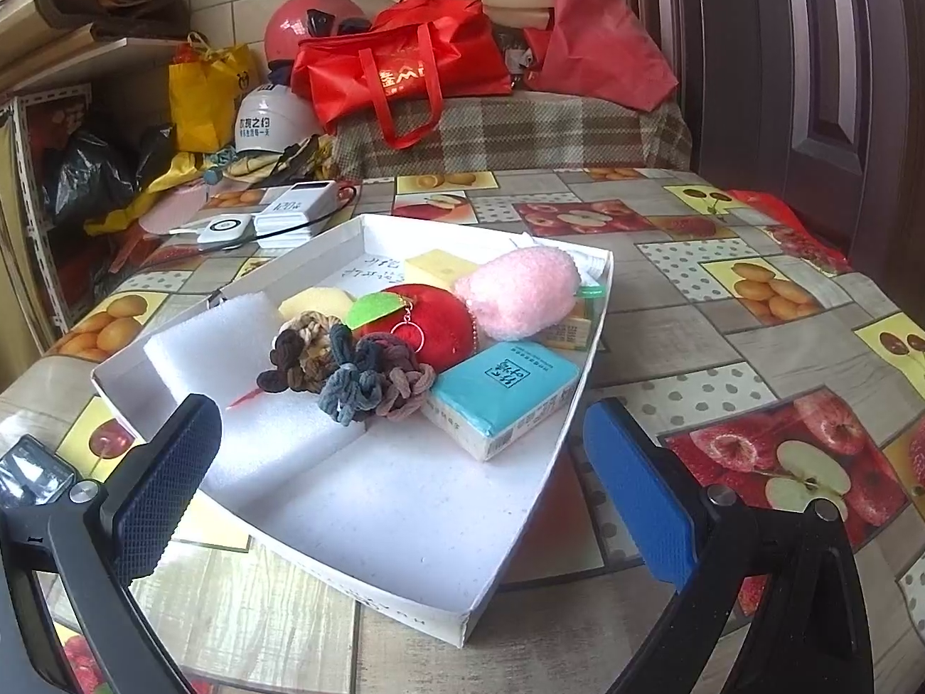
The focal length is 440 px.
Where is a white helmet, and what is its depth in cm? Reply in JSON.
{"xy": [269, 120], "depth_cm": 87.9}
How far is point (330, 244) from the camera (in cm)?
40.7
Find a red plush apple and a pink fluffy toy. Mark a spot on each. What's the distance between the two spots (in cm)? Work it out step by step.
Red plush apple: pixel (428, 318), depth ≈ 24.4 cm
Pink fluffy toy: pixel (515, 286), depth ≈ 23.5 cm
Gap across the image ≈ 5.1 cm
Depth gap = 24.4 - 23.5 = 0.9 cm
Total distance = √(gap across the image² + depth gap²) = √(5.1² + 0.9²) = 5.2 cm
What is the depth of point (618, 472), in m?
0.085
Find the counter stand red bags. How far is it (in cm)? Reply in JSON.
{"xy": [407, 58], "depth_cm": 73.3}
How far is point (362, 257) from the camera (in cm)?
43.9
